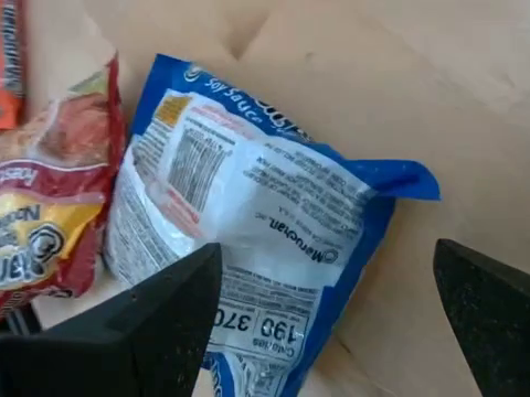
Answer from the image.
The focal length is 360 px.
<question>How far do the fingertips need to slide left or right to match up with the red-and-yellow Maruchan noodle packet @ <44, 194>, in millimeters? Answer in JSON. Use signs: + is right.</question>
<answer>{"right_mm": -132}</answer>
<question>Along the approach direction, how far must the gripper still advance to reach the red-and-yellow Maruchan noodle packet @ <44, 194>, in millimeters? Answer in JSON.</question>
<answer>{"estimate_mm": 65}</answer>
